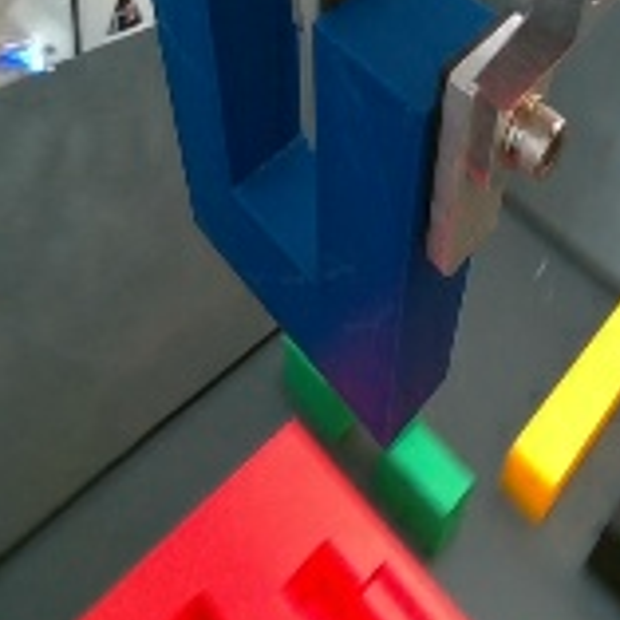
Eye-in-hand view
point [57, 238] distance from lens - 0.434 m
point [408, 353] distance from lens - 0.167 m
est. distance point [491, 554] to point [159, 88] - 0.357 m
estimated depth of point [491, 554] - 0.434 m
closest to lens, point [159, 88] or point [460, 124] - point [460, 124]
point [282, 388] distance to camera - 0.506 m
